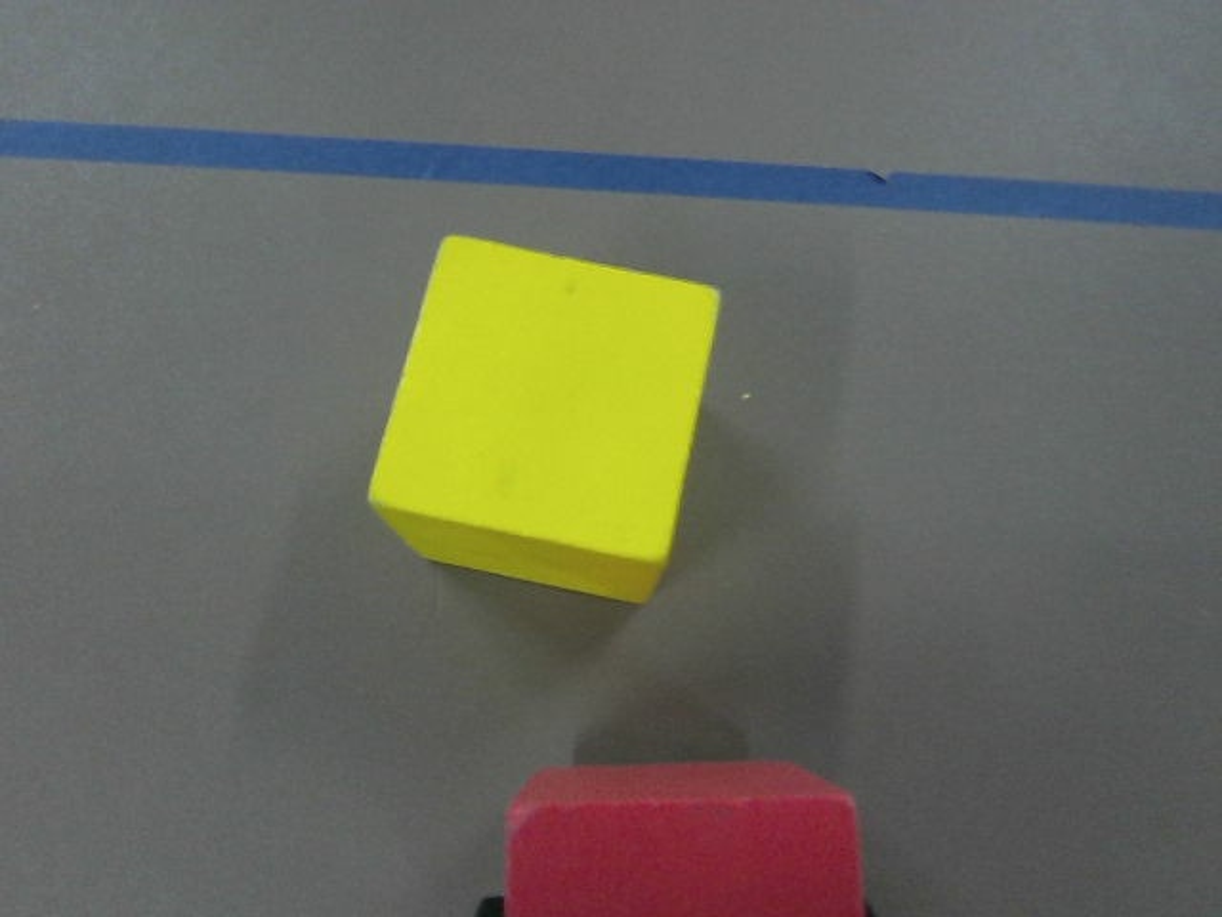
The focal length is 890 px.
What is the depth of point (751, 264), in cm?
22.4
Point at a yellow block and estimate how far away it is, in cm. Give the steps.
Pixel: (541, 428)
Opposite edges: (398, 388), (690, 447)
Apparent span = sqrt((690 - 398)^2 + (447 - 388)^2) = 298 px
Real span ≈ 5.2 cm
Distance = focal length * real span / apparent span = 890 * 5.2 / 298 = 15.5 cm
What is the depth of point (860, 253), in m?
0.225
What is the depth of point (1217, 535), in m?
0.211
